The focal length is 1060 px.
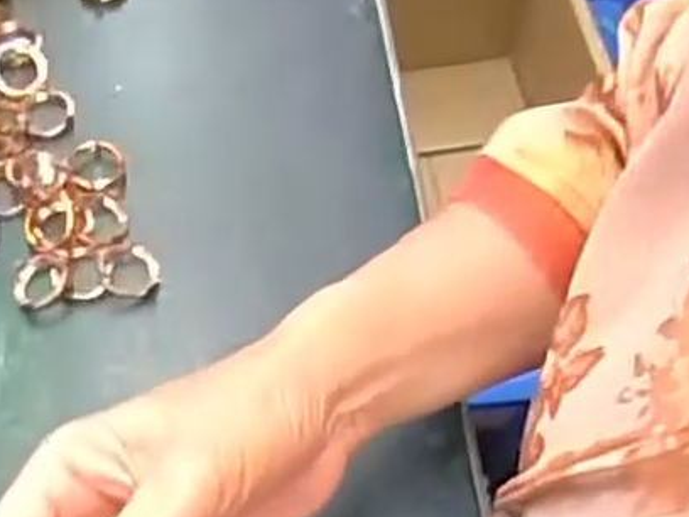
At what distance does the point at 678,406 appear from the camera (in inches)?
10.56

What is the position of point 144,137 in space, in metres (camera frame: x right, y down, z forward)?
(-0.103, -0.062, 0.544)

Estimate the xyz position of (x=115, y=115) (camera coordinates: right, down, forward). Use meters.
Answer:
(-0.117, -0.072, 0.540)

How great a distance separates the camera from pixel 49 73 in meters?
0.535

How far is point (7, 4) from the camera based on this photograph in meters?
0.549

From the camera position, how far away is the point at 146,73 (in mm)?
548

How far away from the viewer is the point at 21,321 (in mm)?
461

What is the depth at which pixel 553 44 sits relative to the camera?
107.3cm

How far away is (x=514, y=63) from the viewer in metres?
1.073

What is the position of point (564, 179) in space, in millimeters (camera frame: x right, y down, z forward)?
(79, -28, 399)

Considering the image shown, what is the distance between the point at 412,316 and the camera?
1.190 feet

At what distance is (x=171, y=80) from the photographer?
553mm

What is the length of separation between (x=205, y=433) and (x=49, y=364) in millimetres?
181
